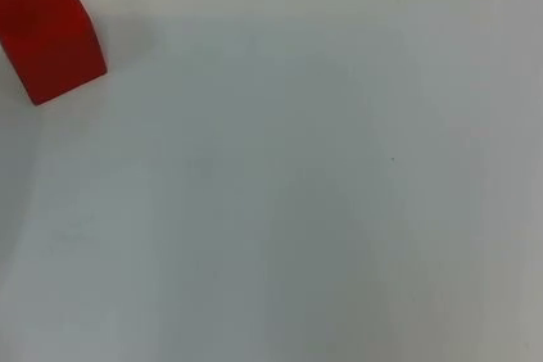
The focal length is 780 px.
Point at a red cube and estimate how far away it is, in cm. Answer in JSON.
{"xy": [36, 13], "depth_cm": 42.8}
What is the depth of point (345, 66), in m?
0.468
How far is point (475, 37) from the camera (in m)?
0.474
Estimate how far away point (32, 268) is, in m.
0.423
